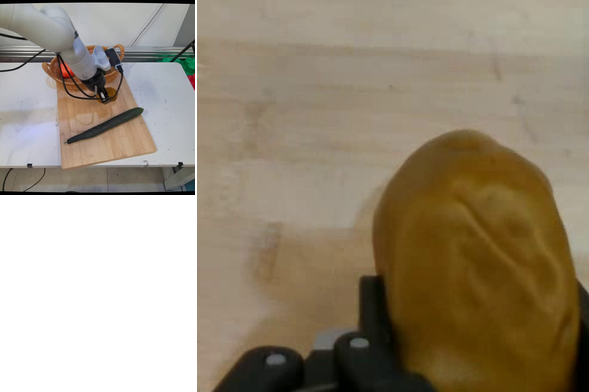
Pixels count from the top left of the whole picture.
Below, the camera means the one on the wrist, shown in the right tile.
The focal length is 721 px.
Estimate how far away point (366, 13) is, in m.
0.294
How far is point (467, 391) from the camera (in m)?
0.145
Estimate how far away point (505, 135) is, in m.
0.277
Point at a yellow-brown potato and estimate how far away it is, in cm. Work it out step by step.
Position in the image: (478, 275)
Edges: (388, 307), (573, 261)
Size in pixels = sqrt((573 - 388)^2 + (307 - 261)^2) = 191 px
True size ≈ 4.0 cm
Distance = focal length * true size / size in pixels = 721 * 4.0 / 191 = 15.1 cm
